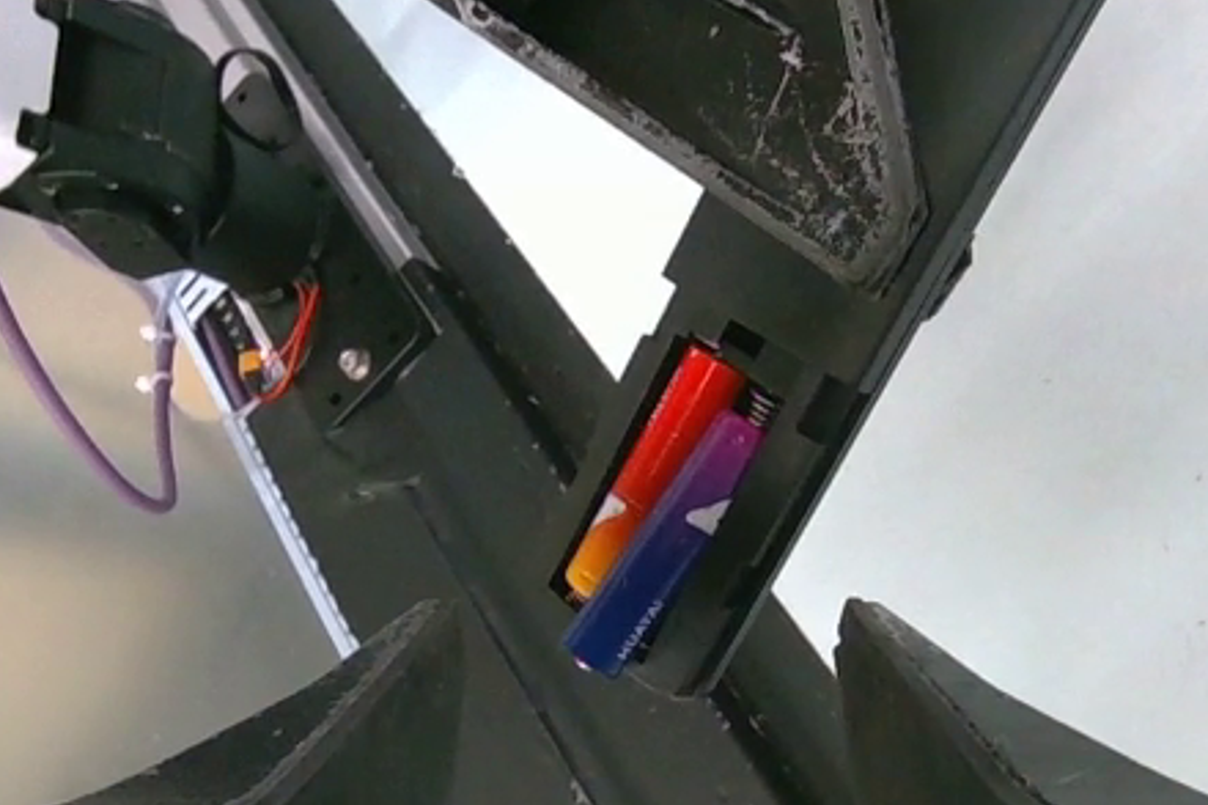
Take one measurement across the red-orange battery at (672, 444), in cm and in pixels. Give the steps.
Actual span: about 4.0 cm
Edge pixels: (587, 598), (719, 360)
Span in pixels = sqrt((719 - 587)^2 + (598 - 360)^2) = 272 px
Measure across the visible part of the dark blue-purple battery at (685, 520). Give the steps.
Actual span: about 4.3 cm
Edge pixels: (584, 666), (754, 423)
Span in pixels = sqrt((754 - 584)^2 + (666 - 423)^2) = 297 px
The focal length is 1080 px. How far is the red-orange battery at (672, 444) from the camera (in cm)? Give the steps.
Depth = focal length * actual span / span in pixels = 1080 * 4.0 / 272 = 15.9 cm
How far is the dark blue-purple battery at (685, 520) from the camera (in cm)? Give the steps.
Depth = focal length * actual span / span in pixels = 1080 * 4.3 / 297 = 15.6 cm
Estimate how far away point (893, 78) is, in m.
0.138
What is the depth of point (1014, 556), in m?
0.345
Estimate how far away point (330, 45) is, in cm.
53.5
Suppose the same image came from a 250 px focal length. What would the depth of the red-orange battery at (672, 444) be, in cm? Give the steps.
Depth = focal length * actual span / span in pixels = 250 * 4.0 / 272 = 3.7 cm
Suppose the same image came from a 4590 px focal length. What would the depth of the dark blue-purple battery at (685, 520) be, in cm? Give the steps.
Depth = focal length * actual span / span in pixels = 4590 * 4.3 / 297 = 66.5 cm
